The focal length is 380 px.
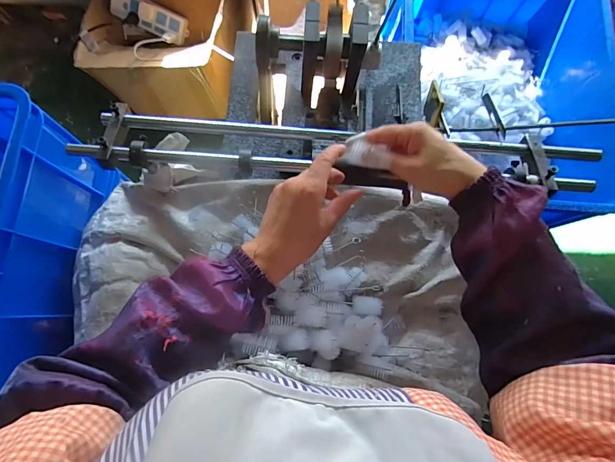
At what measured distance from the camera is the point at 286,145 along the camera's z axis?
0.58 meters

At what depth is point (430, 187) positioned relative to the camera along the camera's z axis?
1.200 feet

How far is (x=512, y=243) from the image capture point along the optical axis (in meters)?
0.33

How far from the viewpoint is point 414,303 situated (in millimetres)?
554

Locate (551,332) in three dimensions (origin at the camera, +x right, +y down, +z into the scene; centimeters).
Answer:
(20.1, 8.4, 32.3)

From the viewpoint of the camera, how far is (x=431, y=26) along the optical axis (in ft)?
3.12

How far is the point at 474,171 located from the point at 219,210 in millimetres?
342

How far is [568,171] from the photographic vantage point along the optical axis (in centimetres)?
79.3

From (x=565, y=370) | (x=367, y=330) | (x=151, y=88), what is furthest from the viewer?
(x=151, y=88)

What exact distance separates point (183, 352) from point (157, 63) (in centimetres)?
93.7

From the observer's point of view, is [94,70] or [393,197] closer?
[393,197]

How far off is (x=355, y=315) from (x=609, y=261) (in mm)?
1103

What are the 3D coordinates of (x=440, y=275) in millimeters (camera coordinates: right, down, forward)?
(189, 64, 549)

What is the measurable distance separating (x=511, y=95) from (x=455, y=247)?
614 millimetres

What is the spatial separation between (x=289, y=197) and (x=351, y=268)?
226 millimetres

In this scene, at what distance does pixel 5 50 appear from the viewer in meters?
1.33

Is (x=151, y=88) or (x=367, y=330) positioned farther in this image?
(x=151, y=88)

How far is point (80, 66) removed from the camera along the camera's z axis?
41.76 inches

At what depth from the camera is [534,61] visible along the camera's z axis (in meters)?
0.94

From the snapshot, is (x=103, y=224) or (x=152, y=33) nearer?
(x=103, y=224)

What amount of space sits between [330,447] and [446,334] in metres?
0.38

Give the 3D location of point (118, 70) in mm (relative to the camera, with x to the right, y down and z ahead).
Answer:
(-548, -465, 1054)

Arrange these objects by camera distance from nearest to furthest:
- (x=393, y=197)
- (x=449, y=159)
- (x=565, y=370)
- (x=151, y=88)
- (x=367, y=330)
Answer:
(x=565, y=370) < (x=449, y=159) < (x=367, y=330) < (x=393, y=197) < (x=151, y=88)
